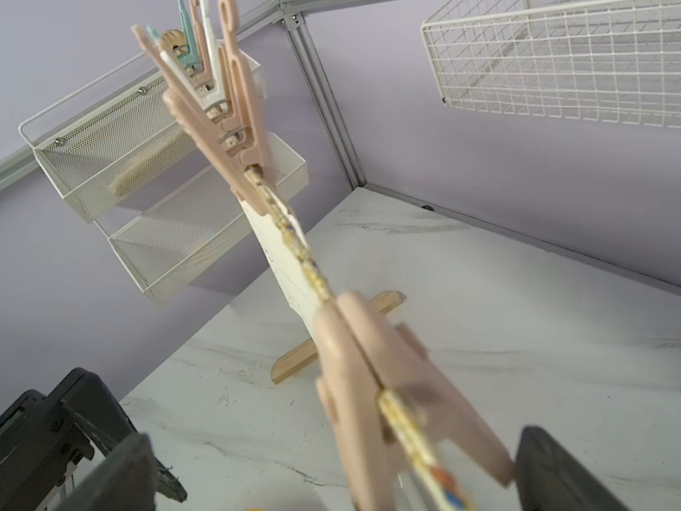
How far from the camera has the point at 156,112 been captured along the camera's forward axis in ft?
2.238

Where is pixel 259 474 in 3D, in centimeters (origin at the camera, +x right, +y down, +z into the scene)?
(-10.5, 25.7, 57.8)

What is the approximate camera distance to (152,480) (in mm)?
100

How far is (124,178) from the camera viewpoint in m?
0.582

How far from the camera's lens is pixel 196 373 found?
2.452 feet

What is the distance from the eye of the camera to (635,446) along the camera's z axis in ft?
1.467

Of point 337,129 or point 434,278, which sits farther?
point 337,129

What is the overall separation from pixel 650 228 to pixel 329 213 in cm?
57.6

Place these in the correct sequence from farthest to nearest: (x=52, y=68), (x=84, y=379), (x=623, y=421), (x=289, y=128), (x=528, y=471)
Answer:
(x=289, y=128) > (x=52, y=68) > (x=623, y=421) > (x=84, y=379) > (x=528, y=471)

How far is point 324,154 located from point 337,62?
0.670ft

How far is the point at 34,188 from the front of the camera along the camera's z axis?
636 mm

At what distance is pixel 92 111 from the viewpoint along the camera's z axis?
24.99 inches

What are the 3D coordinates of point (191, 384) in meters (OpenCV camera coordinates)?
(-0.250, 0.197, 0.736)

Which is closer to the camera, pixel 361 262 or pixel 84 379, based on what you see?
pixel 84 379

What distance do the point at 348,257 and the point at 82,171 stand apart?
462mm

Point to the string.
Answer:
[302,244]

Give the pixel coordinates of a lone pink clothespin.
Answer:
[362,363]

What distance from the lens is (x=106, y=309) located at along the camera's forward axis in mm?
763

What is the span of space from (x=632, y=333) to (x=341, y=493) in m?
0.380
